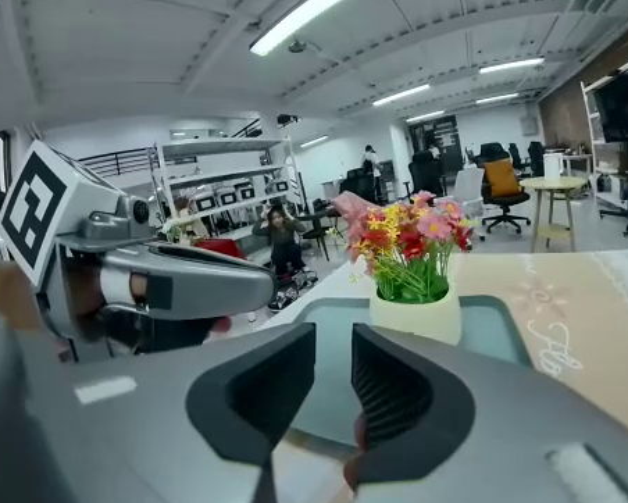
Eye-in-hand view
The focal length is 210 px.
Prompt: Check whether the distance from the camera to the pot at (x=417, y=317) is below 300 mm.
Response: yes

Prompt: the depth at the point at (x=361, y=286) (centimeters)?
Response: About 45.9 cm from the camera.

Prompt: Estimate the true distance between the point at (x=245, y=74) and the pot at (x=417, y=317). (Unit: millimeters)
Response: I get 3756 mm.

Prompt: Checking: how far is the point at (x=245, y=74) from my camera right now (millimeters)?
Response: Looks like 2502 mm.

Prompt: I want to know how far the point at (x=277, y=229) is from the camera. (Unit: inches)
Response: Estimated at 92.6 in.

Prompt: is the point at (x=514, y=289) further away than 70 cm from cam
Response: no

